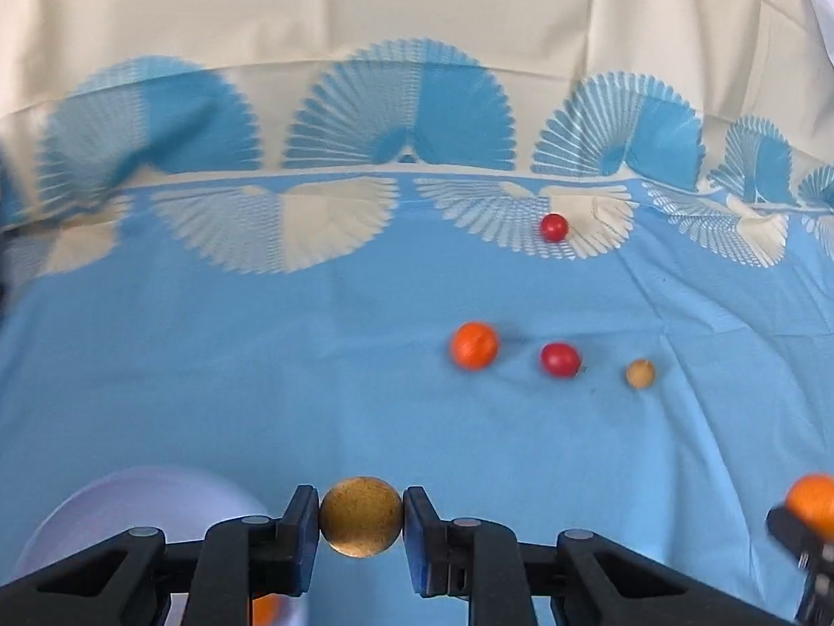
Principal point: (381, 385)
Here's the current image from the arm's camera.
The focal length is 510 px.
Using the camera axes x right, y forward, z up, what are the x, y, z coordinates of the small orange tangerine in cm? (8.6, 39.1, 2.4)
